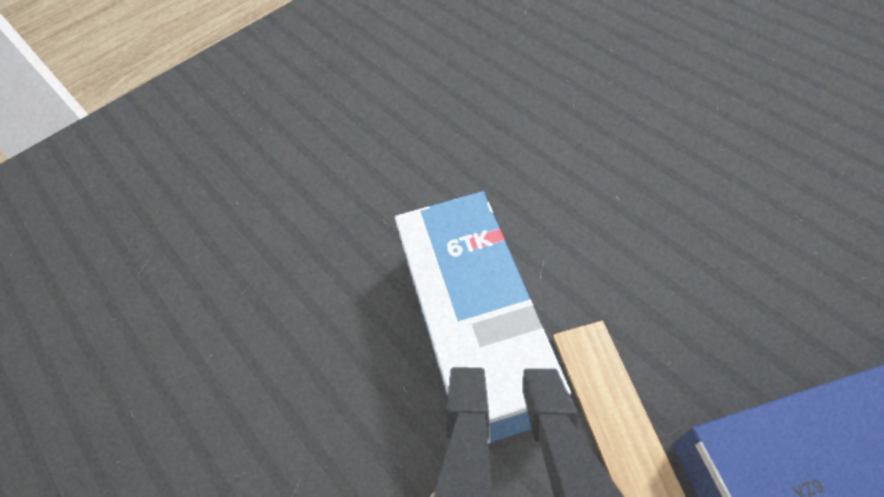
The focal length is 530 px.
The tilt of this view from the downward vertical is 33°.
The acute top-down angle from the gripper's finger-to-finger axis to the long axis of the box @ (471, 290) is 72°.
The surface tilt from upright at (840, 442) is 90°.
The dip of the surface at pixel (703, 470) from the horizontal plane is 90°.
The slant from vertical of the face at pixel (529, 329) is 90°.
